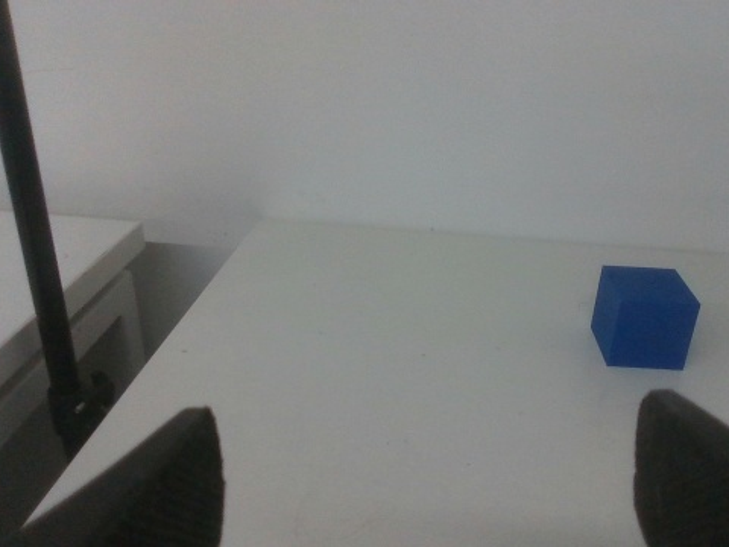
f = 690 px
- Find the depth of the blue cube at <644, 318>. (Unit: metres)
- About 0.445 m.
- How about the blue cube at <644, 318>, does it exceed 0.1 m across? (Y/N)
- N.
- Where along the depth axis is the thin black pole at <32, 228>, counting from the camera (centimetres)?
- About 44.1 cm.
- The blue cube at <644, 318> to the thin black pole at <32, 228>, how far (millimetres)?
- About 396 mm.
